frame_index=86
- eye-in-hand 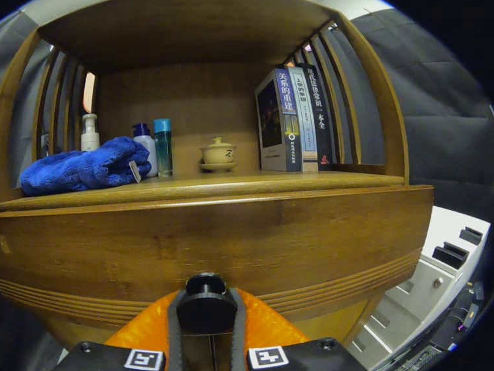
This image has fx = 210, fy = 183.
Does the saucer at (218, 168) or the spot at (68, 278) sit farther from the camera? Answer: The more distant is the saucer at (218, 168).
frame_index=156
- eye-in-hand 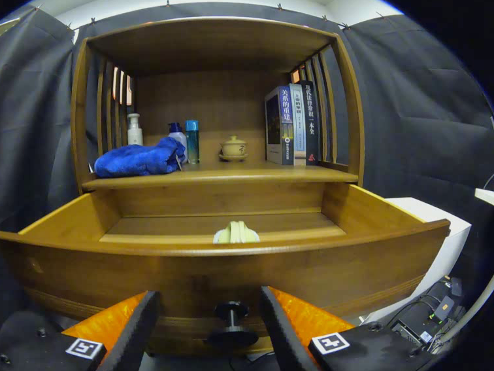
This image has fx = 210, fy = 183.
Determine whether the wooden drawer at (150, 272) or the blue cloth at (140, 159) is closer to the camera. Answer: The wooden drawer.
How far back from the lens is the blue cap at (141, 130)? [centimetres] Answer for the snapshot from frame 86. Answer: I'd say 44.4 cm.
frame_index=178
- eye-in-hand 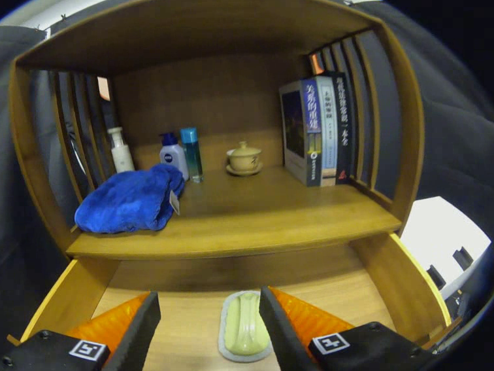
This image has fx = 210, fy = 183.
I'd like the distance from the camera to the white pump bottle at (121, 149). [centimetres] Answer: It's roughly 45.4 cm from the lens.
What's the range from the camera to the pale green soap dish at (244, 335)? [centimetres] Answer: It's 20.6 cm away.
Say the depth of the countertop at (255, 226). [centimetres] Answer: About 31.2 cm.
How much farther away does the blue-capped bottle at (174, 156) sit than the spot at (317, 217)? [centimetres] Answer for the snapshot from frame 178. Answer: My estimate is 16.9 cm.
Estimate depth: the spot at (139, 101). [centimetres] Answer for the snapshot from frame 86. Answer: Roughly 50.6 cm.
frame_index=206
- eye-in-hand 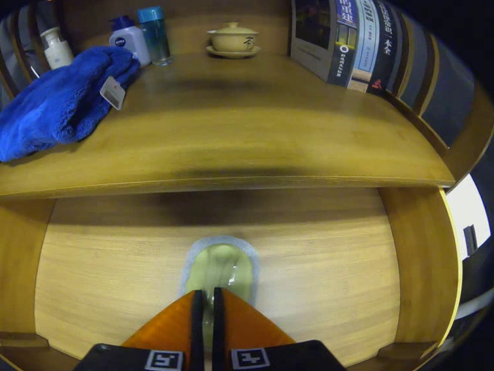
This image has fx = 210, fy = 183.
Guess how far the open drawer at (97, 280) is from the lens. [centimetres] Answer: About 18.6 cm.
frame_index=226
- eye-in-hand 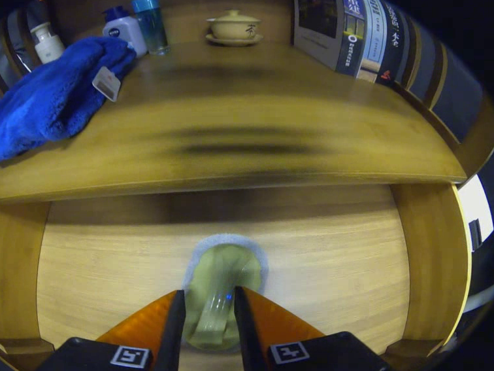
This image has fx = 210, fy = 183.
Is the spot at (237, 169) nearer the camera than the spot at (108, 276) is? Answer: Yes
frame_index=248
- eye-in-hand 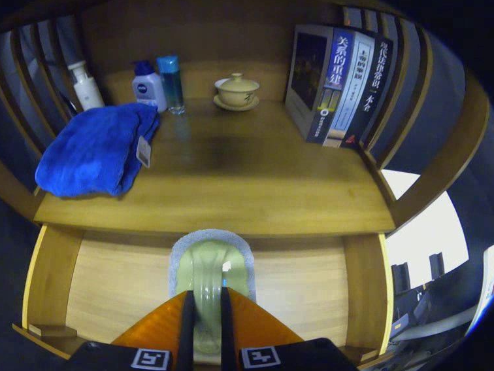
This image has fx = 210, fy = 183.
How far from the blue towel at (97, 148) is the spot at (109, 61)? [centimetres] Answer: 31.3 cm or so.
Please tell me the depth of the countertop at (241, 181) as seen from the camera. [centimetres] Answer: Looks like 29.3 cm.
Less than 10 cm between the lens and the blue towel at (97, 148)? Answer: No
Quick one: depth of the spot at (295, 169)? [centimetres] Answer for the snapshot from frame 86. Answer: 41.2 cm or so.
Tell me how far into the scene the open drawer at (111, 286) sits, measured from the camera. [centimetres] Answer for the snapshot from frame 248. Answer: The depth is 27.4 cm.
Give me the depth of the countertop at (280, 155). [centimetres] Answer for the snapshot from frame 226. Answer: About 12.7 cm.
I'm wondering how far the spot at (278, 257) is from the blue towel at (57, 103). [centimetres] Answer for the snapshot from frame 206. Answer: 28.7 cm or so.
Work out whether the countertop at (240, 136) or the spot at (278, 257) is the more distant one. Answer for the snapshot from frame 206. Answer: The spot at (278, 257) is more distant.
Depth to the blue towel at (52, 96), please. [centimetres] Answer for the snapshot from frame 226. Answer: Around 9.5 cm.
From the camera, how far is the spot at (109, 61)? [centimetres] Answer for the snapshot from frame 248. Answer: The depth is 33.3 cm.
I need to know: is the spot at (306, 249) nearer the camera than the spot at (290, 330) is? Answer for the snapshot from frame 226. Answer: No
